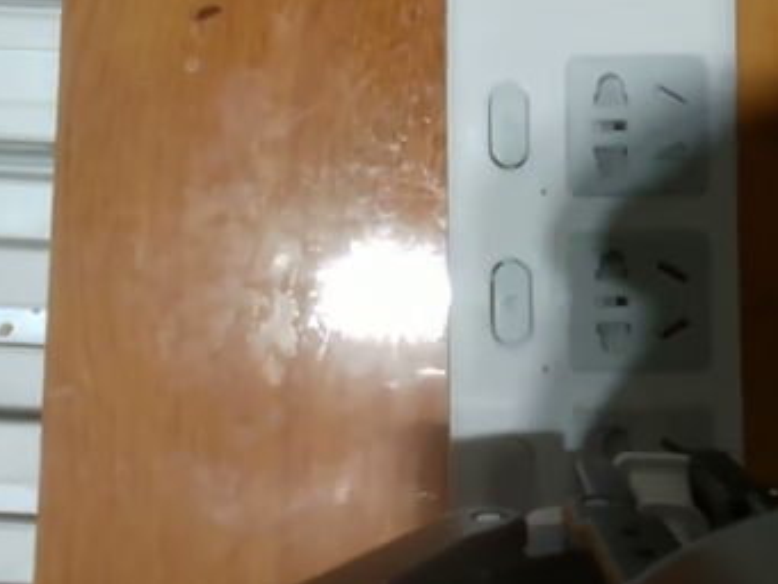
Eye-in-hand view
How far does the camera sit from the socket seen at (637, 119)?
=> Approximately 0.246 m.
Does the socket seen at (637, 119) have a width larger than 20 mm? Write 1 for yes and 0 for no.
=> 1
